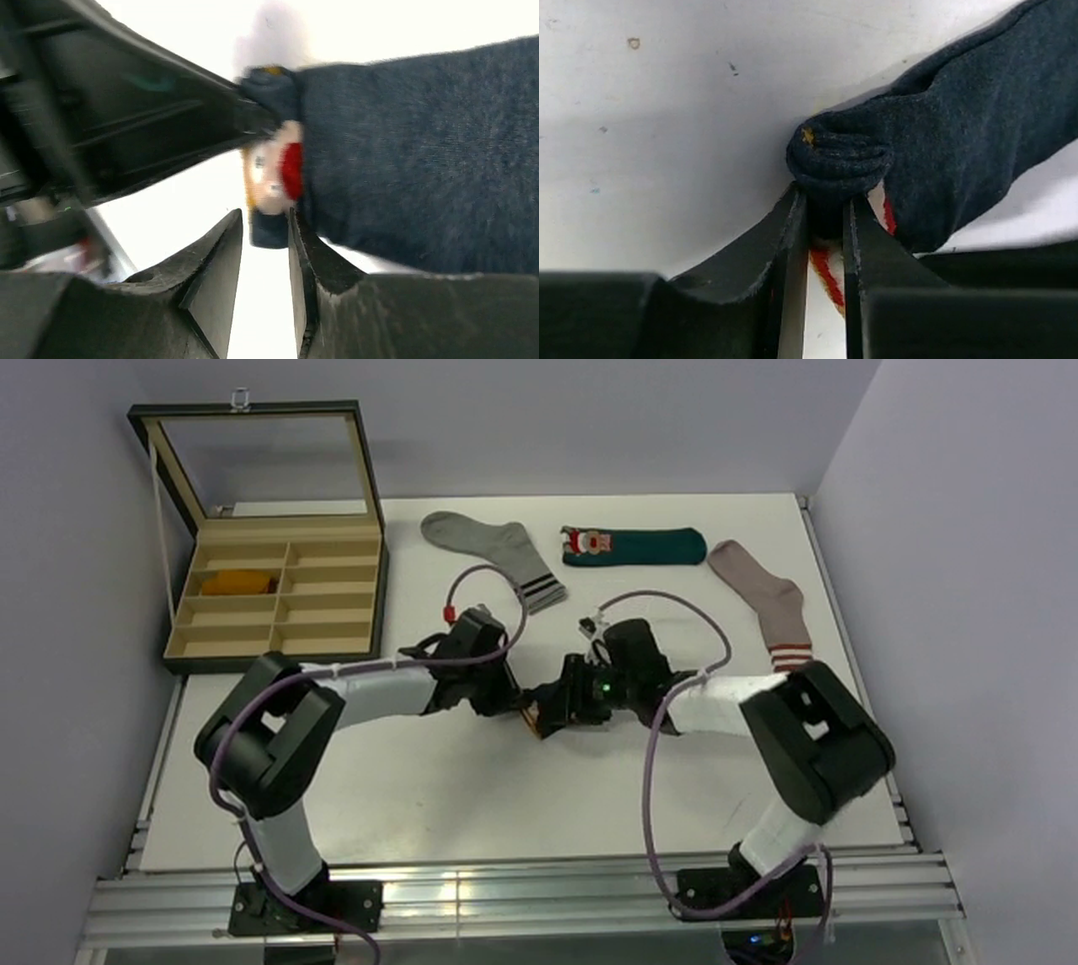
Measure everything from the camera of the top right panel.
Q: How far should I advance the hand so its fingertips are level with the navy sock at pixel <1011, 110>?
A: Roughly 1.8 inches
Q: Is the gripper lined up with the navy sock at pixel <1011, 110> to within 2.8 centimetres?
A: No
